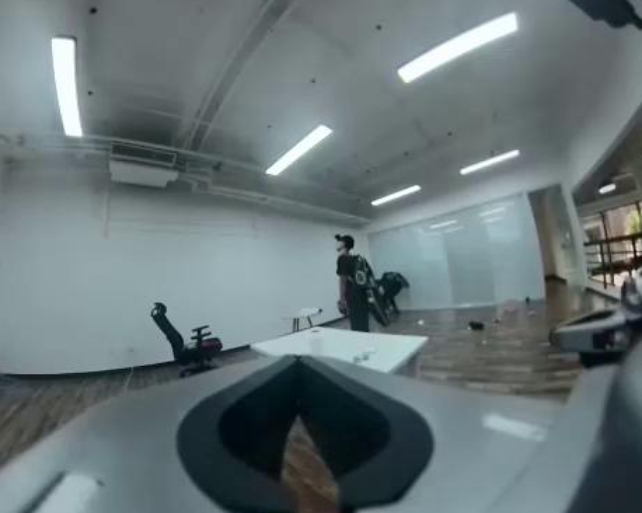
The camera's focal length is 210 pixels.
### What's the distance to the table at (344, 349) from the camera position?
1.03 m

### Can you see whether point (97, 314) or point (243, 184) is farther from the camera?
point (243, 184)

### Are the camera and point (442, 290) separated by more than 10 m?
no

